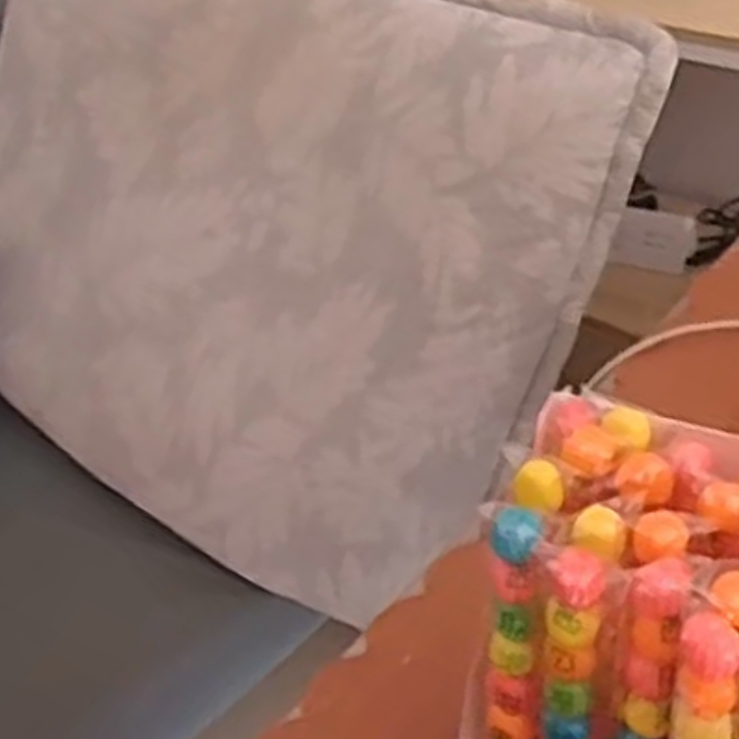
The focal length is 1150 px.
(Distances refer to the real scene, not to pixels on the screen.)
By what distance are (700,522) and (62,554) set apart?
0.948 meters

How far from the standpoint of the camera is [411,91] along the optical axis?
998 millimetres

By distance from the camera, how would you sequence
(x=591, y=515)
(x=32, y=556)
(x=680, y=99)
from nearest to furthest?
(x=591, y=515), (x=32, y=556), (x=680, y=99)

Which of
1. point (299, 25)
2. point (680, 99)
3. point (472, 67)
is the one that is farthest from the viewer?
point (680, 99)

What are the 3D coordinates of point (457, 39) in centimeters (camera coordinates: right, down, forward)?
(7.9, -29.3, 100.9)

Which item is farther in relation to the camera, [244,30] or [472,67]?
[244,30]

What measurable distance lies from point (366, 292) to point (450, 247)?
3.46 inches

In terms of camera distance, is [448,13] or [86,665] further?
[86,665]

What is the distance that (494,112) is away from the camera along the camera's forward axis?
0.973 metres

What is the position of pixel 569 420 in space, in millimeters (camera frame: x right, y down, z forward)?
(71, 18, 410)

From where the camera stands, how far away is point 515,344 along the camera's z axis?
101.8cm

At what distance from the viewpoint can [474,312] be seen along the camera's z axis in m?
1.003

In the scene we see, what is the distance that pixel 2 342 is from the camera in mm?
1318

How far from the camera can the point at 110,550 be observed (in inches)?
47.58

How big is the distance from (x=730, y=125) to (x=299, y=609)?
0.869m

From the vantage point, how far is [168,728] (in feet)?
3.791

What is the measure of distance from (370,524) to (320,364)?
0.500 ft

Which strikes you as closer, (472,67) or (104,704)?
(472,67)

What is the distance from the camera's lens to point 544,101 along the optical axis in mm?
959

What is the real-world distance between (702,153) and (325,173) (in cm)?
71.0

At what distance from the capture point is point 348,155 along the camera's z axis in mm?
1035

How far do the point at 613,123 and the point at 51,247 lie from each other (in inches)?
24.66

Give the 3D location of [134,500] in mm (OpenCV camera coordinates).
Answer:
(-245, 136, 1210)
